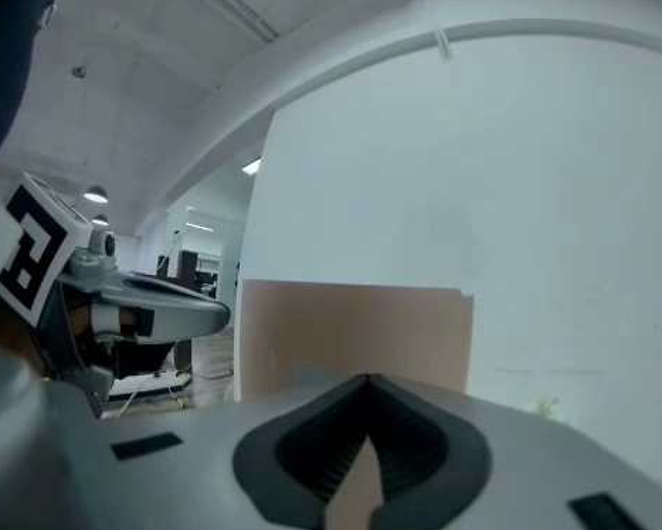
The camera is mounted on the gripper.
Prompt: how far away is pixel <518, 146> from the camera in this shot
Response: 42.1 centimetres

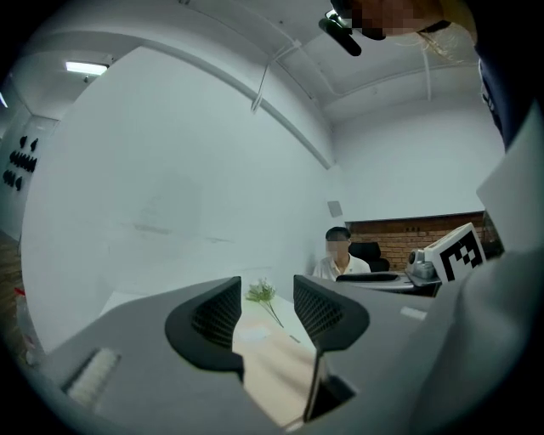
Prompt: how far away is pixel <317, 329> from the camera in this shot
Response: 7.6 centimetres

